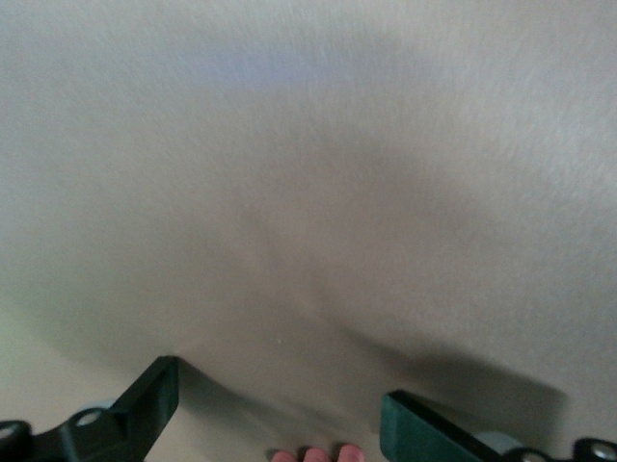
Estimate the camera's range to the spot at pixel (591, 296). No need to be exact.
96mm.
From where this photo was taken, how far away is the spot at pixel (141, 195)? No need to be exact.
125mm.
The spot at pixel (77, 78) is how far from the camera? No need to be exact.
120mm.
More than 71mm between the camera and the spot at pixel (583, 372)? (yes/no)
Yes.
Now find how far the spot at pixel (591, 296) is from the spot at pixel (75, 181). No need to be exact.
164mm.
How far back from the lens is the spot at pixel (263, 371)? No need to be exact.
131mm.
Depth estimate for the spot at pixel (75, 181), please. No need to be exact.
131mm.
